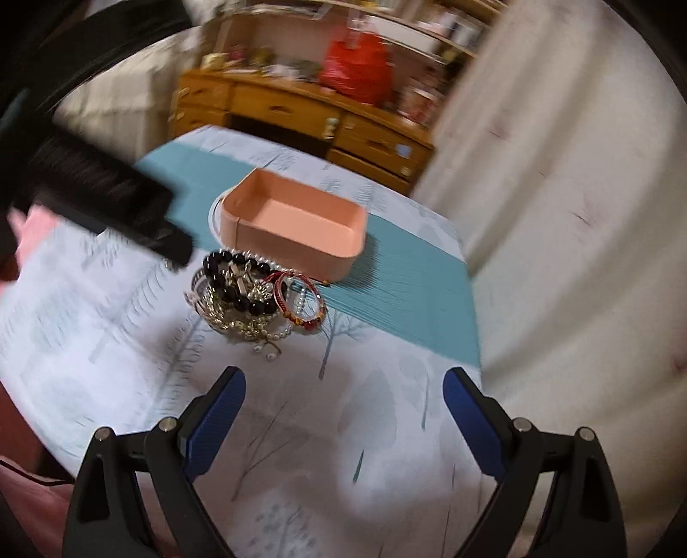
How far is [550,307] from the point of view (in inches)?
9.31

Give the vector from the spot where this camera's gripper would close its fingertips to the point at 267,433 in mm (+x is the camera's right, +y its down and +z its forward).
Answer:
(-66, 80, 64)

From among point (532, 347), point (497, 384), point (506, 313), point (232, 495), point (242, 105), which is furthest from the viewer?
point (242, 105)

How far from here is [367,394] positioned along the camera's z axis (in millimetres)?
248

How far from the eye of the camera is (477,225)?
1.589 feet

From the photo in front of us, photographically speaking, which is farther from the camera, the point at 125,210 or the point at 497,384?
the point at 497,384

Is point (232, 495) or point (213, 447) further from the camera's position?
point (232, 495)

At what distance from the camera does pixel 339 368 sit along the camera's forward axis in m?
0.255

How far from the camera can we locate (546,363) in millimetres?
223

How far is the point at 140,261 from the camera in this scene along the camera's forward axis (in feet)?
0.772

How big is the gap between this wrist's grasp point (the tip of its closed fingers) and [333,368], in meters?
0.129

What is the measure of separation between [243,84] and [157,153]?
0.681 metres

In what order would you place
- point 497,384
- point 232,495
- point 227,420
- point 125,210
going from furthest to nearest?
point 497,384
point 232,495
point 227,420
point 125,210

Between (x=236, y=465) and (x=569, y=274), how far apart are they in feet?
1.241

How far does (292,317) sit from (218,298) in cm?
7.2

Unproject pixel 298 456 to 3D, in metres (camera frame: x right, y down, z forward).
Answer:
(-0.039, 0.136, 0.189)

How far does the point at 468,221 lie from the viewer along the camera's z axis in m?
0.531

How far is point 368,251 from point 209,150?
0.379 m

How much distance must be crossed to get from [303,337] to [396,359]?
4.23 inches

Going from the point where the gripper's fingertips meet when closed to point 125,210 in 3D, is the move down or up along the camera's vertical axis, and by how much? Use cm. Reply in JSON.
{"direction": "up", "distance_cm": 6.6}

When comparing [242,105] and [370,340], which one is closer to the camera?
[370,340]

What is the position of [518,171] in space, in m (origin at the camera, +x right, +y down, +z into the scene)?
(0.320, -0.230, 0.368)

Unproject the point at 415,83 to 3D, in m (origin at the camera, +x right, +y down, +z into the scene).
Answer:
(0.344, -1.029, 0.937)

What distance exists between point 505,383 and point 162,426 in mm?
346

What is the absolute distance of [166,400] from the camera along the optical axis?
0.173m

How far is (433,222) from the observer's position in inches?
20.80

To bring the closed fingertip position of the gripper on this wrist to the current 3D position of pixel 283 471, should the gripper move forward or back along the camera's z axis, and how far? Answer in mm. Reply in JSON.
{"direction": "forward", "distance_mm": 48}
